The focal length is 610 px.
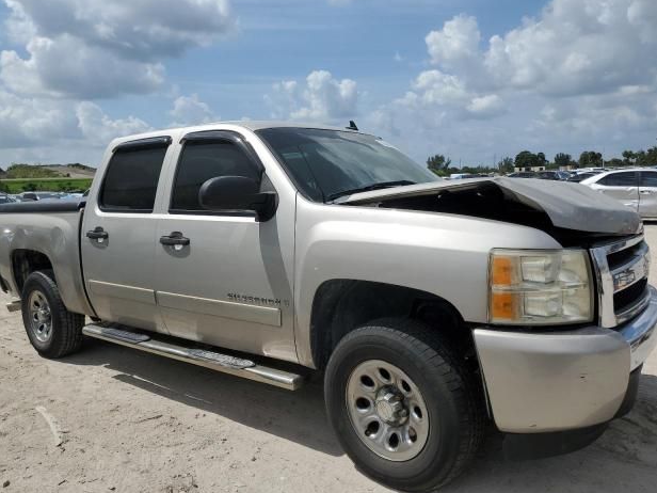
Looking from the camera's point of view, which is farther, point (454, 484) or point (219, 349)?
point (219, 349)

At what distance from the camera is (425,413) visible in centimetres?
296

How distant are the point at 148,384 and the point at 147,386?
0.05m

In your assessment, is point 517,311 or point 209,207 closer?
point 517,311

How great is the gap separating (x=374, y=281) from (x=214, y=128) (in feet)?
5.93

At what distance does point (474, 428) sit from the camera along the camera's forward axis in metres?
2.87

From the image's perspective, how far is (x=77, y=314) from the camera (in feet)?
18.0

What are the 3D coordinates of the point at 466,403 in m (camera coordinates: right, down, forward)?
(0.65, 0.74, 2.85)

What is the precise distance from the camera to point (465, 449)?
2.86 meters

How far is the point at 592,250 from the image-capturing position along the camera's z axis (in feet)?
9.09

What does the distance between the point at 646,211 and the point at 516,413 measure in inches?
599

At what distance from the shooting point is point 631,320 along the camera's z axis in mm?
2978

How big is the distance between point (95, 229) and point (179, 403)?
1531 millimetres

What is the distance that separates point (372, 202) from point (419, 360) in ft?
3.08

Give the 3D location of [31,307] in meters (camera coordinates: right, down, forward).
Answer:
(-2.83, 0.58, 5.76)

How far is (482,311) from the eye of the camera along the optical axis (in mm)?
2733

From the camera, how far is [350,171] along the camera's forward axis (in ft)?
12.9

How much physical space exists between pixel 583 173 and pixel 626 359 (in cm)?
2690

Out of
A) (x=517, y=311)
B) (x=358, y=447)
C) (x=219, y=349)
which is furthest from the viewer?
(x=219, y=349)

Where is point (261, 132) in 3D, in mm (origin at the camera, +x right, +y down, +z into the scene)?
(-437, -745, 3977)

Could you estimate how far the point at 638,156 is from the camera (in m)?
72.0

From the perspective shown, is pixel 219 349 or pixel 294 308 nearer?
pixel 294 308

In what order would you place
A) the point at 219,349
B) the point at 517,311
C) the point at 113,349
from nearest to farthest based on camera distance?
1. the point at 517,311
2. the point at 219,349
3. the point at 113,349
